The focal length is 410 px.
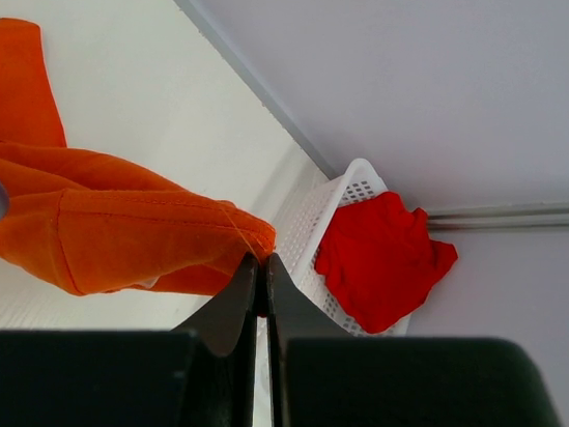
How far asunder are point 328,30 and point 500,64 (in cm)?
19.2

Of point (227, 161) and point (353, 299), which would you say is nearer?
point (227, 161)

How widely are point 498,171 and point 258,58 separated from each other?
1.210 feet

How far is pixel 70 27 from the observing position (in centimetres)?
39.1

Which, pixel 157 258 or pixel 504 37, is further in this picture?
pixel 504 37

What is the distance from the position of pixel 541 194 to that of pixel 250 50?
456 mm

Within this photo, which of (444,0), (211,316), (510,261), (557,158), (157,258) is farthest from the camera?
(510,261)

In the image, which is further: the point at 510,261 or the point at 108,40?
the point at 510,261

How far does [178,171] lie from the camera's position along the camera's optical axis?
0.473 metres

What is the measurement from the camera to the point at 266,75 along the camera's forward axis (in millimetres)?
570

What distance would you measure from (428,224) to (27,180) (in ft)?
2.074

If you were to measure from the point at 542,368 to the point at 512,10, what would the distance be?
420mm

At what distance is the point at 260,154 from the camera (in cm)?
57.2

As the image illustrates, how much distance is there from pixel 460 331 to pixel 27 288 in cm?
55.7

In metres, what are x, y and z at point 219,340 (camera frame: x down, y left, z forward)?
(0.022, 0.011, 0.070)

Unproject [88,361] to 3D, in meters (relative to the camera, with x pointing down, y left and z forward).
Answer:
(0.012, 0.015, 0.031)

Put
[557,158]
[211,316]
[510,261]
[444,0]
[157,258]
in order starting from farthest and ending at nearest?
1. [510,261]
2. [557,158]
3. [444,0]
4. [157,258]
5. [211,316]

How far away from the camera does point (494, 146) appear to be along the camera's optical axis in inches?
21.27

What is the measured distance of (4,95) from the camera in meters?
0.341

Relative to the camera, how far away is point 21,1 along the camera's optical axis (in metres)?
0.359

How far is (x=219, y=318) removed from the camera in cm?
8.3

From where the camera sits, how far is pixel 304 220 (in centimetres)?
56.6

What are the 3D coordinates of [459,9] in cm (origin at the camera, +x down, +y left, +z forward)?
(-20.3, -17.4, 40.6)
